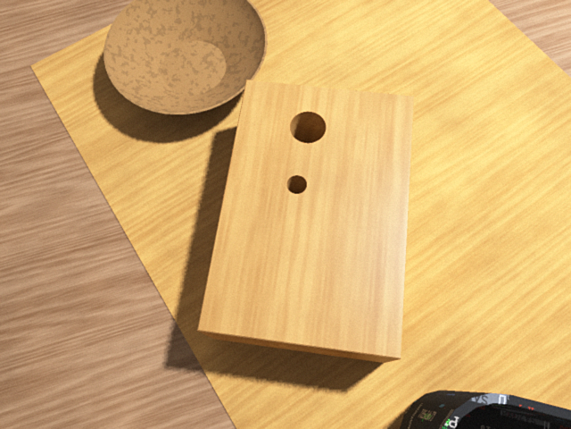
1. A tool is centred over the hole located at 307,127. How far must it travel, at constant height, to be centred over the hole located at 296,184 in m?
0.037
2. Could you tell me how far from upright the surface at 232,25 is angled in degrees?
52
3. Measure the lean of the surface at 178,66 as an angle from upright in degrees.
90
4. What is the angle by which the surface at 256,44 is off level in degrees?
43
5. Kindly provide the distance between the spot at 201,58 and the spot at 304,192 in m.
0.155
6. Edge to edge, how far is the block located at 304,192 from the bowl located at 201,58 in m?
0.007
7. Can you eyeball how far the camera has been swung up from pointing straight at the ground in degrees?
20
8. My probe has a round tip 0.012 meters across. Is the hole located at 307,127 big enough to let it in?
yep
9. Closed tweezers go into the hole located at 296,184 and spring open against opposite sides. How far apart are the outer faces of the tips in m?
0.011
